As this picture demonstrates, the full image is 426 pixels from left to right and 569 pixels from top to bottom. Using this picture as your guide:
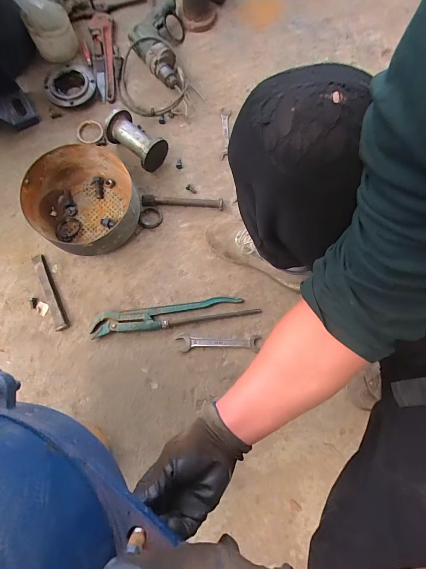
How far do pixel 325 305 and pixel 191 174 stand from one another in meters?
0.633

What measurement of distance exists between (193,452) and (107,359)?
0.409m

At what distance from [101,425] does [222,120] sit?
2.897 ft

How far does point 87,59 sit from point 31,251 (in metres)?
0.608

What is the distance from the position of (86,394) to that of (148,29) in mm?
1034

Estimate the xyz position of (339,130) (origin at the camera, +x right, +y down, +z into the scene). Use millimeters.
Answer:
(103, -125, 236)

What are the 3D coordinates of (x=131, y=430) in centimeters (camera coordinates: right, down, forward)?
(-18.8, 33.8, 67.5)

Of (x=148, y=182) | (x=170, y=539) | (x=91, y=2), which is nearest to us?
(x=170, y=539)

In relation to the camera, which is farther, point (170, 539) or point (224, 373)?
point (224, 373)

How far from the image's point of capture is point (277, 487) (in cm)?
65.2

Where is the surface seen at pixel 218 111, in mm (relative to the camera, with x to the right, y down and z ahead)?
(17, -518, 874)

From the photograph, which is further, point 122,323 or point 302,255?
point 122,323

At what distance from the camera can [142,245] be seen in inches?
30.05

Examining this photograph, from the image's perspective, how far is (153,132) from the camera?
0.837m

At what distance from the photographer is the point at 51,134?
2.656ft

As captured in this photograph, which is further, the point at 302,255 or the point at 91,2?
the point at 91,2

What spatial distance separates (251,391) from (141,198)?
1.986 ft

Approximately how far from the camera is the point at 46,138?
803mm

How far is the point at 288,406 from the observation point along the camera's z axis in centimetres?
35.6

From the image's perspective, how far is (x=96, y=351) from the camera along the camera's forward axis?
0.708m

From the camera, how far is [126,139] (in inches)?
30.54

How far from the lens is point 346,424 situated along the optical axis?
0.696 m

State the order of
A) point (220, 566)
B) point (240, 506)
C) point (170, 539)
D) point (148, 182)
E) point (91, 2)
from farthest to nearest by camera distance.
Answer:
point (91, 2) → point (148, 182) → point (240, 506) → point (170, 539) → point (220, 566)
